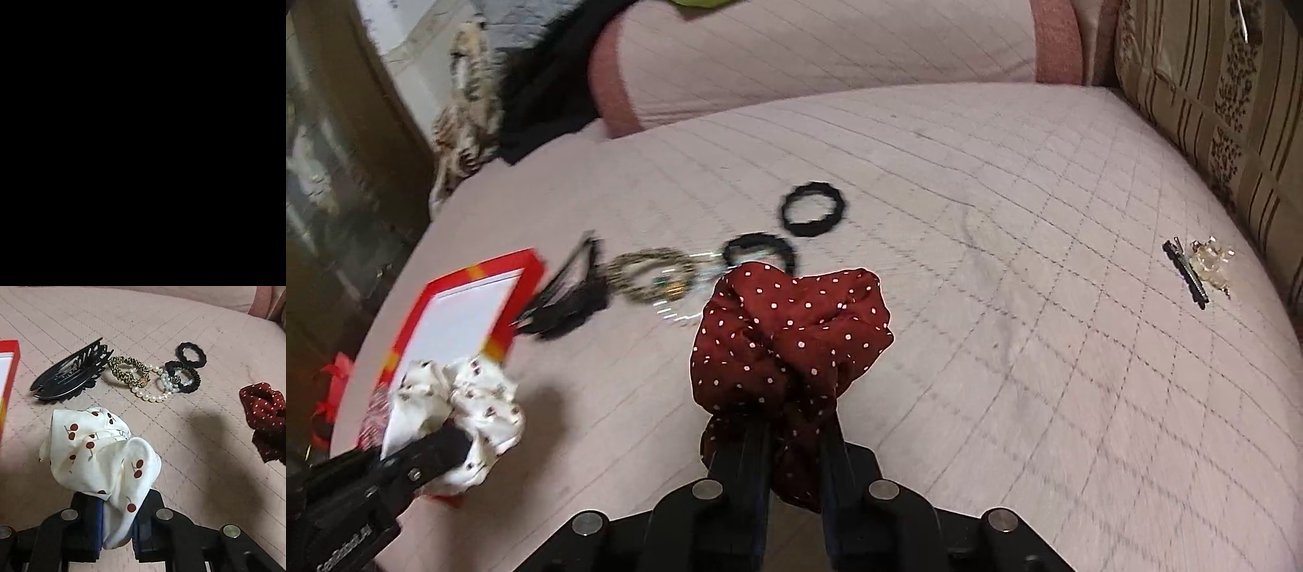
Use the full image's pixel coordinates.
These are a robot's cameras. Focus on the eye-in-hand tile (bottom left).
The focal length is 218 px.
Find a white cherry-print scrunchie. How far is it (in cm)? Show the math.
Position in the image: (105, 452)
Edges: (70, 490), (143, 438)
Size in the image = √((143 − 70)² + (490 − 438)²) = 90 px
Actual size ≈ 3.8 cm
Distance from the camera = focal length × actual size / size in the image = 218 × 3.8 / 90 = 9.2 cm
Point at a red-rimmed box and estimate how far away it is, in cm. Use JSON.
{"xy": [6, 399], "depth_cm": 23.2}
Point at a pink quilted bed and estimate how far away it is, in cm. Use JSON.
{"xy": [83, 321], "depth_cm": 37.0}
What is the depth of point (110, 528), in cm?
8.2
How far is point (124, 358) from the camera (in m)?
0.294
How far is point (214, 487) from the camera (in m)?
0.218
